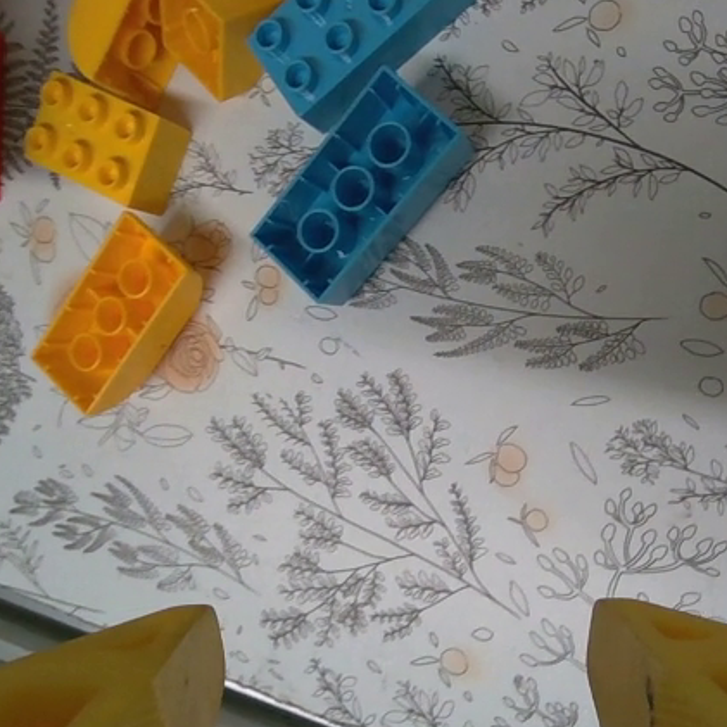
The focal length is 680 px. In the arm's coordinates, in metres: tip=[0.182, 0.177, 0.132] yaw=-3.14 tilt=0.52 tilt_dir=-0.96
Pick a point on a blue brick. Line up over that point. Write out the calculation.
Blue brick: at (363, 187)
Going straight down, the gripper lands at: (523, 484)
Error right in the image ≈ -0.045 m
Error up in the image ≈ 0.091 m
Image right, in the arm's axes = (cos(yaw), sin(yaw)) = (cos(-3.14), sin(-3.14)) = (-1.000, -0.002)
Image up, in the arm's axes = (-sin(yaw), cos(yaw)) = (0.002, -1.000)
Move = error right × image right + error up × image up = -0.045 × (-1.000, -0.002) + 0.091 × (0.002, -1.000) = (0.045, -0.091) m
Target = tip + move = (0.182, 0.177) + (0.045, -0.091) = (0.227, 0.086) m
Distance to move = √(0.045² + (-0.091)²) = 0.102 m
Lined up to begin with (within 0.02 m)? 0.102 ≥ 0.02, so no
